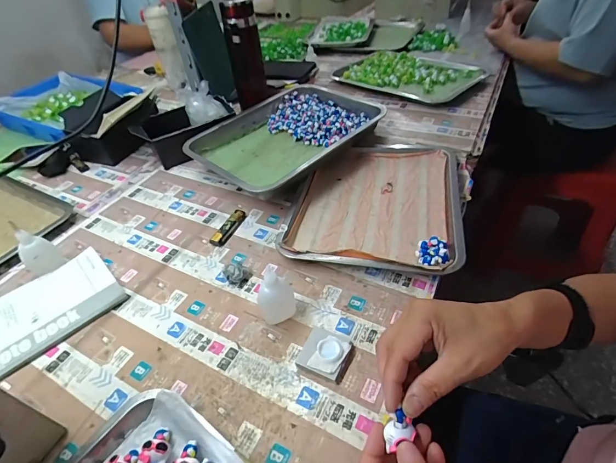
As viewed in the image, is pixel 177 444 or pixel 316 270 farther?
pixel 316 270

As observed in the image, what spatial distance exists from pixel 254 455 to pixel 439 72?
84.0 centimetres

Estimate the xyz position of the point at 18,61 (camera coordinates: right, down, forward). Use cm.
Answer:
(-137.7, -80.8, 164.6)

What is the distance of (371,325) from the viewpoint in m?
0.42

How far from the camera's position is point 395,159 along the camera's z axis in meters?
0.64

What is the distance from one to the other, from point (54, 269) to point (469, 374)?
0.57 meters

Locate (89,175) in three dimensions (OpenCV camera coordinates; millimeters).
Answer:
(-456, -116, 719)

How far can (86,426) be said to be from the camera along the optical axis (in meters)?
0.36

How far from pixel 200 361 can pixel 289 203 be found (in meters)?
0.30

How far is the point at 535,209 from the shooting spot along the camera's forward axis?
129.6cm

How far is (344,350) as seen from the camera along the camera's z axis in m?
0.39

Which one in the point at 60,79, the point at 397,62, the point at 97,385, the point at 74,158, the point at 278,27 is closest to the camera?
the point at 97,385

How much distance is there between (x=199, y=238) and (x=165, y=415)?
27.7 cm

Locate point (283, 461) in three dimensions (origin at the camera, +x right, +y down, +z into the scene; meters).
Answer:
(-0.023, 0.214, 0.322)

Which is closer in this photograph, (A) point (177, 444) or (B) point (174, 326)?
(A) point (177, 444)

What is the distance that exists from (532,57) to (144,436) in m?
1.04

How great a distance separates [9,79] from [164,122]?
160.3 cm

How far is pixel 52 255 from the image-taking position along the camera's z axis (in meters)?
0.52

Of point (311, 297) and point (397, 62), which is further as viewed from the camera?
point (397, 62)

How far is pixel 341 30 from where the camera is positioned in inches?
38.03

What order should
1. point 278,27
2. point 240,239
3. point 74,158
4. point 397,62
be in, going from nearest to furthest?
1. point 240,239
2. point 74,158
3. point 397,62
4. point 278,27

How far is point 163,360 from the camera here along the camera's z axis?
40.9cm

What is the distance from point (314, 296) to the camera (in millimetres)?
459
